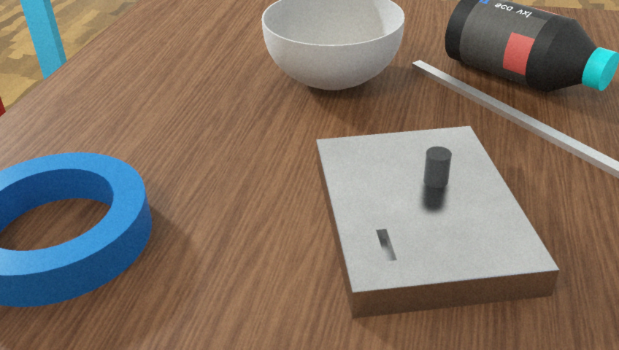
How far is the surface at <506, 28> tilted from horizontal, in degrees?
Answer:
48
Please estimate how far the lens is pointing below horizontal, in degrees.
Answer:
36
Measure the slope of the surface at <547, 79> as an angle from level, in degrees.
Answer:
72
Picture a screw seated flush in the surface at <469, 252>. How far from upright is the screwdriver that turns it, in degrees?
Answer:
0
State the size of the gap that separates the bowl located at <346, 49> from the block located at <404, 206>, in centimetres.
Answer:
6.9
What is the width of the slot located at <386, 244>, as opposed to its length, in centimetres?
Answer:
0.6
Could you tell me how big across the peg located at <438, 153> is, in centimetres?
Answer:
1.5
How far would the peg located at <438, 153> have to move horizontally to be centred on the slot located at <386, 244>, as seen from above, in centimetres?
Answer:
6.7
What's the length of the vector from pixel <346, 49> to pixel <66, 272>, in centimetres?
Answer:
24.9
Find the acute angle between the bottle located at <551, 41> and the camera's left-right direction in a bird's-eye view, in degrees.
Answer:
45
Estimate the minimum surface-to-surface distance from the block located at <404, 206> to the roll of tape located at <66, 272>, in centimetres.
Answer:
10.9
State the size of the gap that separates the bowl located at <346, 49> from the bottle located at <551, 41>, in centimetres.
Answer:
4.0
